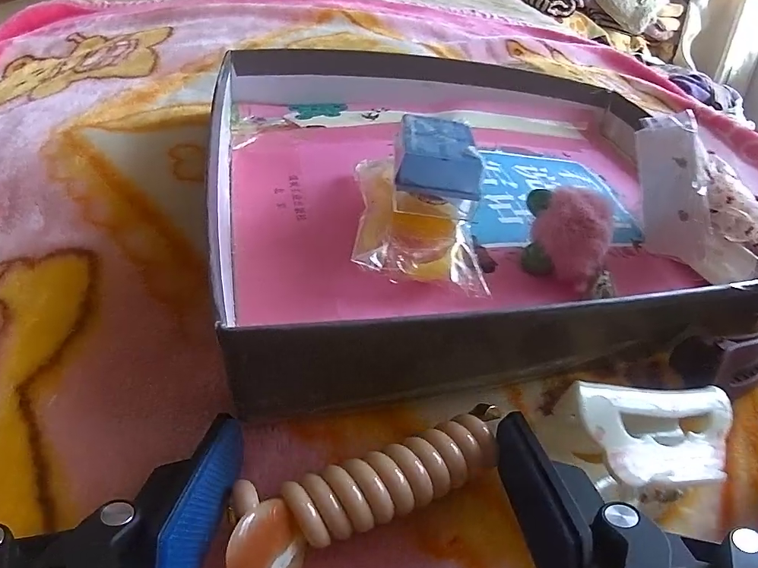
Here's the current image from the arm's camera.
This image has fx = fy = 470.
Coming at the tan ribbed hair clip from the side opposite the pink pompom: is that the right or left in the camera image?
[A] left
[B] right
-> A
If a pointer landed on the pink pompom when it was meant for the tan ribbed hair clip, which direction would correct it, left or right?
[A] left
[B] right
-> A
